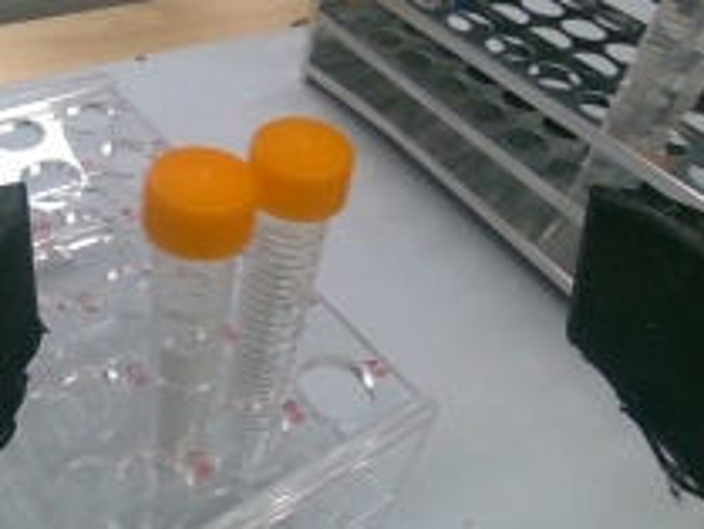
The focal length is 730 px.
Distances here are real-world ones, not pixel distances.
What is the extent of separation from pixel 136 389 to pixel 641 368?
0.334 feet

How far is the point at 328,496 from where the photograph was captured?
0.17 m

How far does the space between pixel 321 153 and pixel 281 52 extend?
0.29 m

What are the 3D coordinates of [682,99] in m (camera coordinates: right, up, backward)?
(0.122, 0.063, -0.295)

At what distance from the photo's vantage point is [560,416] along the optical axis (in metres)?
0.27

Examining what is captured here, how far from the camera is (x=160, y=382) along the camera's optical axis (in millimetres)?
157

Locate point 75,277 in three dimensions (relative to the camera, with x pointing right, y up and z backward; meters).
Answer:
(-0.068, -0.004, -0.173)

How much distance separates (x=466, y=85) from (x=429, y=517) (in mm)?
181

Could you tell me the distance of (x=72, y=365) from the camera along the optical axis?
155 mm

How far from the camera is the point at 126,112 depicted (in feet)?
0.74

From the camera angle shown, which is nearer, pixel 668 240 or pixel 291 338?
pixel 668 240

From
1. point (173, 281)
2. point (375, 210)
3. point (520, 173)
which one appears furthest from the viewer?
point (375, 210)

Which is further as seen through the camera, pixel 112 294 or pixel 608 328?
pixel 112 294

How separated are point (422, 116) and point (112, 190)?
0.595ft

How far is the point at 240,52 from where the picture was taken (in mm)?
409

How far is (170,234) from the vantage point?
0.411ft

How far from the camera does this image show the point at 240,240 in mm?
130

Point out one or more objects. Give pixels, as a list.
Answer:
- clear plastic rack (72,156)
